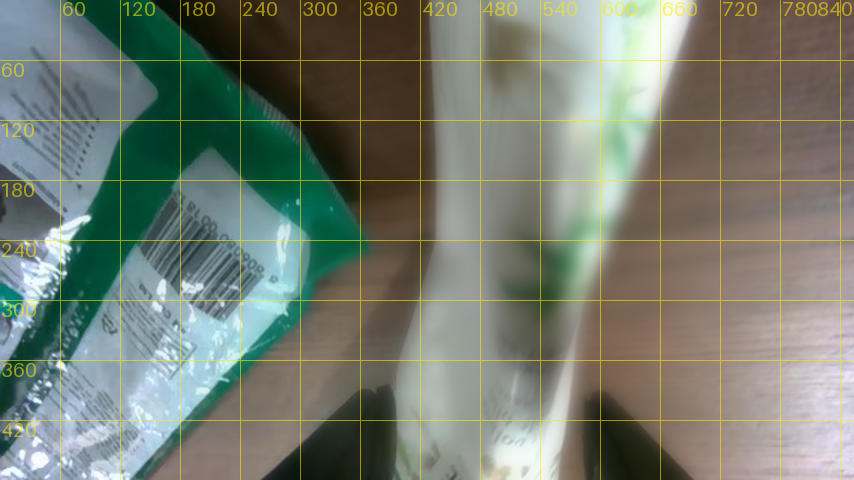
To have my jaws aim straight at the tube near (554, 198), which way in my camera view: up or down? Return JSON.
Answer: {"value": "up"}
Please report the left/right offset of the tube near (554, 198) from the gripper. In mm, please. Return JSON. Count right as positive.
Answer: {"right_mm": 14}
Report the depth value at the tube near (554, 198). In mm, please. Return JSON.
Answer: {"value_mm": 84}
